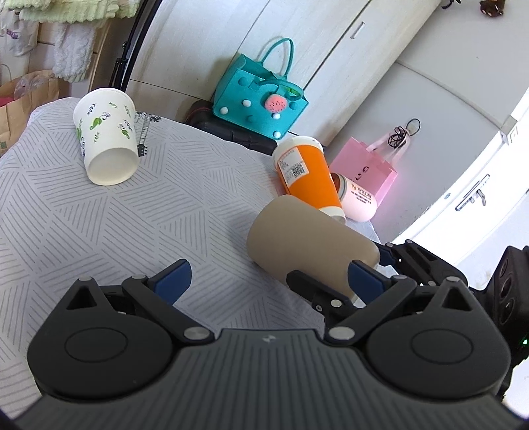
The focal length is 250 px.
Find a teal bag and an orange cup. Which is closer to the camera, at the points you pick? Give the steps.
Teal bag: pixel (256, 99), depth ≈ 74.4 cm
Orange cup: pixel (300, 163), depth ≈ 32.6 cm
Depths: 32.6 < 74.4
Closer: orange cup
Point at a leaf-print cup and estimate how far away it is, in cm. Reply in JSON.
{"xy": [103, 120], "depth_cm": 17.1}
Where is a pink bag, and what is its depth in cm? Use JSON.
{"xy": [357, 161], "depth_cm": 101.1}
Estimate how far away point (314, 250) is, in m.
0.182
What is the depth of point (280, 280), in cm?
20.4
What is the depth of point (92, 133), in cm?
16.5
